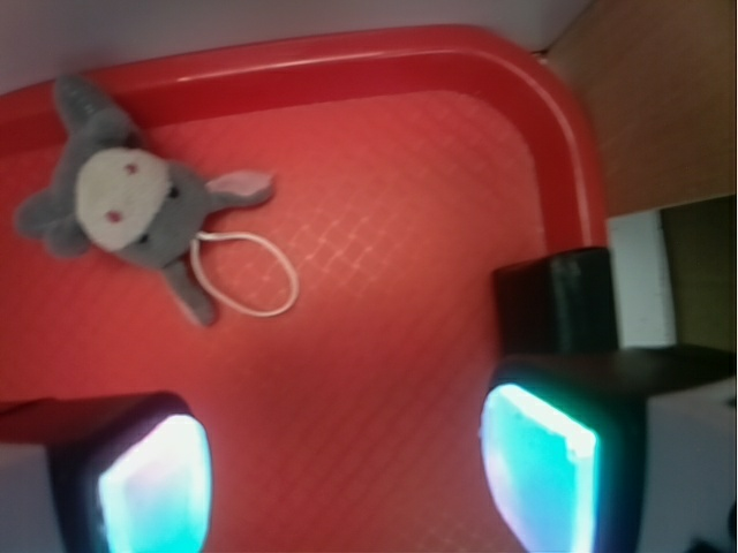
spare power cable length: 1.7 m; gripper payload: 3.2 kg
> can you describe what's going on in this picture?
a small grey plush animal with a pale muzzle and a thin white loop of cord is lying on a red tray with a raised rim. two gripper fingers with glowing bluish-green pads come in from the bottom corners. there's a brown surface past the tray at the top right.
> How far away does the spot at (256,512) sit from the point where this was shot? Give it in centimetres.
About 14.7 cm
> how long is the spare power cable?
1.7 m
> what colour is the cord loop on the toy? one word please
white
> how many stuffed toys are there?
just one
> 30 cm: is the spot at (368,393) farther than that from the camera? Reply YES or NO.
NO
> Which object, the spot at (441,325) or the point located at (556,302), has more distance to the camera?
The spot at (441,325)
